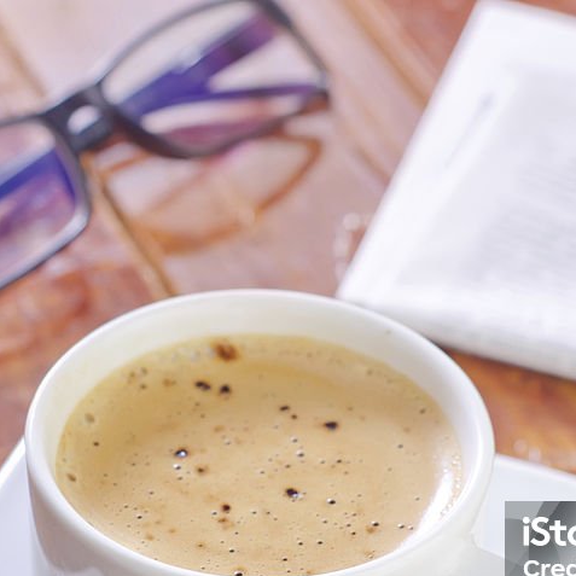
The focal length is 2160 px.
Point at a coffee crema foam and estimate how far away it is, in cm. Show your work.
Location: (257, 457)
Opposite edges: (60, 453), (457, 460)
Apparent span = sqrt((457 - 60)**2 + (460 - 453)**2) = 397 px
Physical span ~ 8.0 cm
Distance = focal length * physical span / apparent span = 2160 * 8.0 / 397 = 43.5 cm
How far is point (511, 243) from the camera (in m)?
0.600
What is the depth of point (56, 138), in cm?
61.3
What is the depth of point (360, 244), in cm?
60.0
